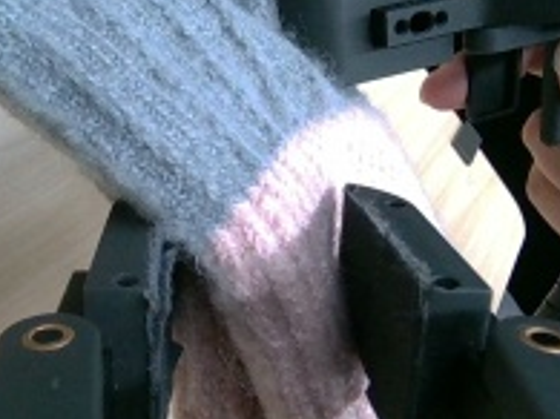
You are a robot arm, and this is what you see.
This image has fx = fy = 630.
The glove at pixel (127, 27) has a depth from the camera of 8.9 centimetres.
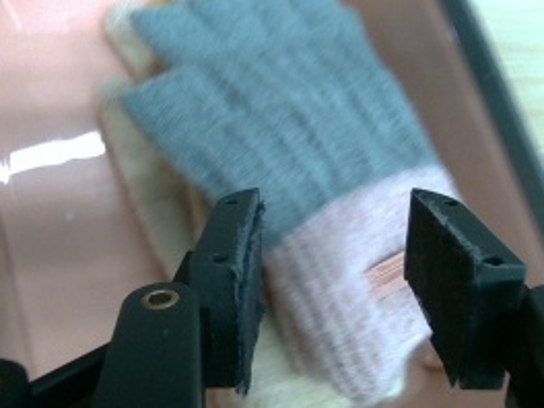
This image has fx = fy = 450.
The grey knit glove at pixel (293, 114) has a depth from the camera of 14.9 centimetres.
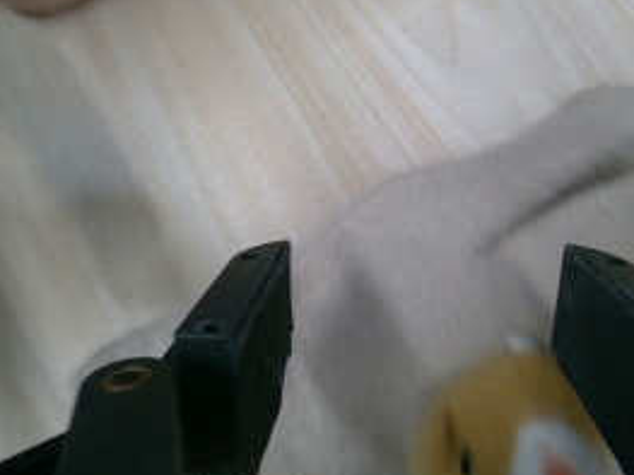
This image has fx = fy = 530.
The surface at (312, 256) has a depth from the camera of 12.3 centimetres.
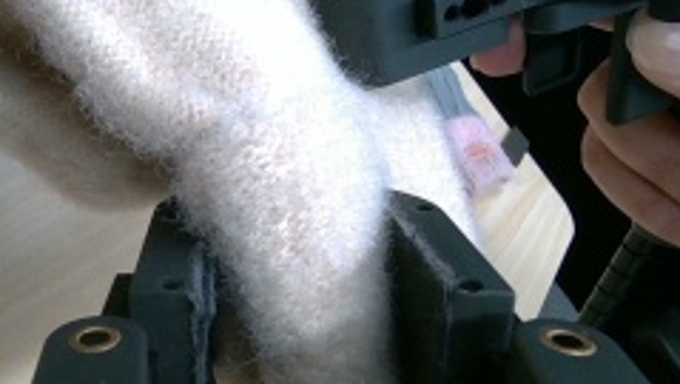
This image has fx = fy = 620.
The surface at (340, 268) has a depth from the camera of 8.3 centimetres.
